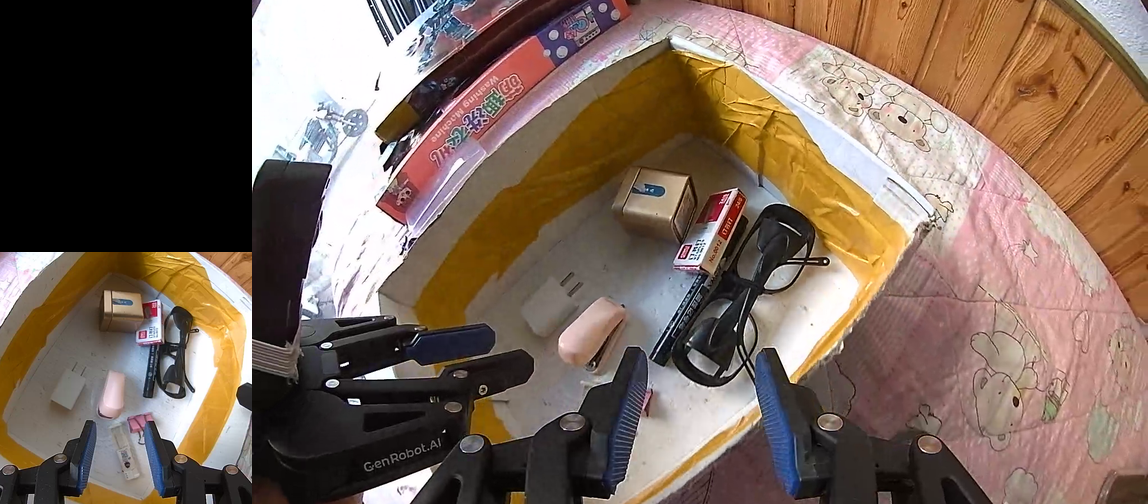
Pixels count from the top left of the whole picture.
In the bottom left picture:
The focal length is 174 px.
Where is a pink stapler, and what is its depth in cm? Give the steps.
Position in the image: (112, 394)
Edge pixels: (107, 418), (119, 372)
Apparent span = √((119 − 107)² + (418 − 372)²) = 48 px
Actual span ≈ 5.6 cm
Depth = focal length × actual span ÷ apparent span = 174 × 5.6 ÷ 48 = 20.3 cm
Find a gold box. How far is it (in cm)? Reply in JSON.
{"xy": [121, 312], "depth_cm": 20.4}
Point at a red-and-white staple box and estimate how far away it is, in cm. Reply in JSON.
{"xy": [151, 326], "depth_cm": 23.4}
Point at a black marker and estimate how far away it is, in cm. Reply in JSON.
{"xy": [152, 371], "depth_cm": 23.4}
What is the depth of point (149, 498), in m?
0.197
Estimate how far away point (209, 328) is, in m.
0.268
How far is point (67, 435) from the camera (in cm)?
20.6
